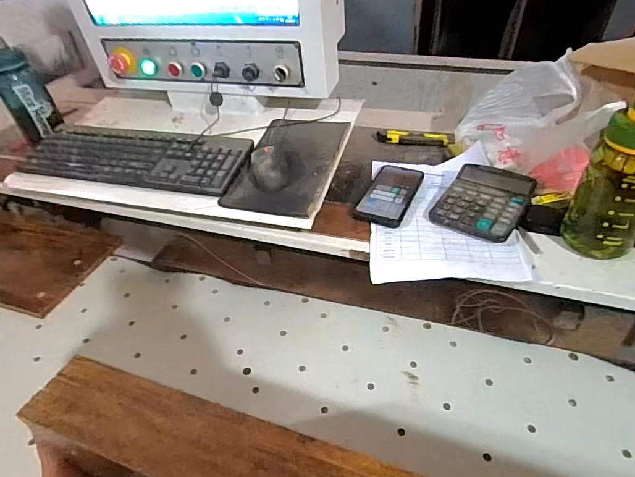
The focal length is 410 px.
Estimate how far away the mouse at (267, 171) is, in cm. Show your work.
Opposite edges: (269, 145), (269, 191)
Real span ~ 7.4 cm
Span in pixels = 191 - 145 = 46 px
Distance from the camera = focal length * real span / span in pixels = 410 * 7.4 / 46 = 66.0 cm
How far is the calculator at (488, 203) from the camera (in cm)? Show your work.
Opposite edges: (447, 188), (523, 215)
Real span ~ 12.3 cm
Span in pixels = sqrt((523 - 447)**2 + (215 - 188)**2) = 81 px
Distance from the camera = focal length * real span / span in pixels = 410 * 12.3 / 81 = 62.3 cm
